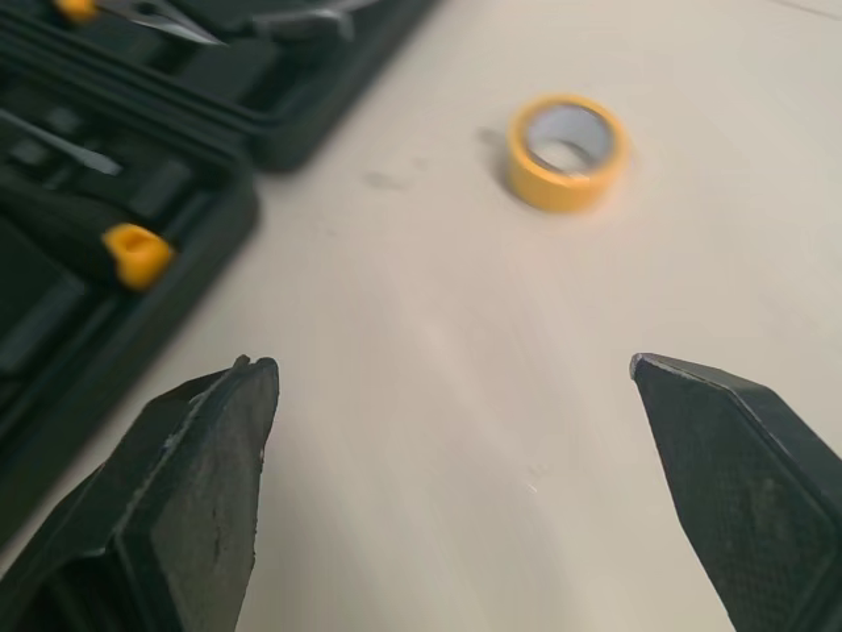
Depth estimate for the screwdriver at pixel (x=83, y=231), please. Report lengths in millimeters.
~177 mm
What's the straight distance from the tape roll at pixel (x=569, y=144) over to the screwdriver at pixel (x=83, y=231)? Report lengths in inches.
~7.4 in
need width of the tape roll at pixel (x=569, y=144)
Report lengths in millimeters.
~45 mm
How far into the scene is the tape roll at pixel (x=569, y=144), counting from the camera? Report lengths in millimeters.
~217 mm
